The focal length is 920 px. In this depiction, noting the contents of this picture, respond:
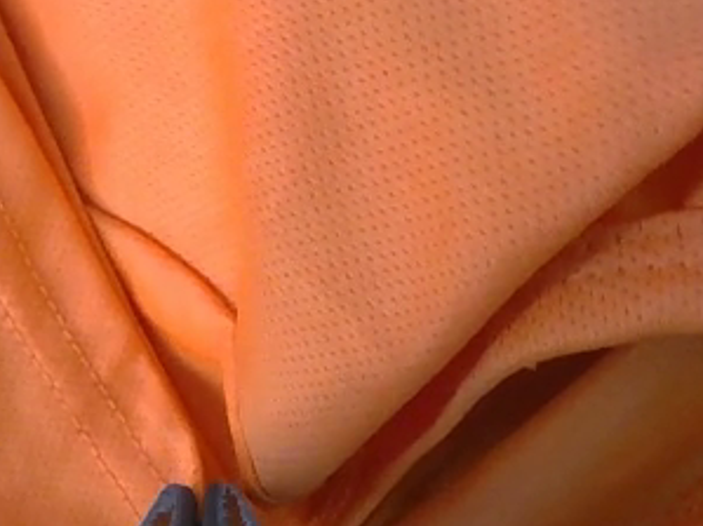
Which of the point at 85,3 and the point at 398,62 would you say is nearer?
the point at 398,62

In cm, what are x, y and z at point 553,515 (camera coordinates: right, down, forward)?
(3.0, 3.7, 13.8)

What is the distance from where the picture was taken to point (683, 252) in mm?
119

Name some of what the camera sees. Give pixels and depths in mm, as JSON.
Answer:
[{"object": "orange t-shirt", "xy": [177, 184], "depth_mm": 143}]

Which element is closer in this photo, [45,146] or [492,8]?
[492,8]

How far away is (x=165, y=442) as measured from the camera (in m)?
0.146

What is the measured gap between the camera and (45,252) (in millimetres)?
148

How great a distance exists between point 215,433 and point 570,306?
60 mm

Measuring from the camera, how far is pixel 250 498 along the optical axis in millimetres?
141

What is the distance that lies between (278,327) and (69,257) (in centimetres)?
4.3

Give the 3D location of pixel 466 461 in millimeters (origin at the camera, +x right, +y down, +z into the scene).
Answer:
(17, 30, 142)

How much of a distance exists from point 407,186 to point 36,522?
8.4 cm

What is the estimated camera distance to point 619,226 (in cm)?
12.2

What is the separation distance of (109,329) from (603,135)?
80mm

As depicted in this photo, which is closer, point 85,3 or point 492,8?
point 492,8

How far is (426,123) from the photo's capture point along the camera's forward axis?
0.120 m

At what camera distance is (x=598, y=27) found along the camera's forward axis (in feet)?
0.377

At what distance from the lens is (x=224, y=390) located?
143 mm
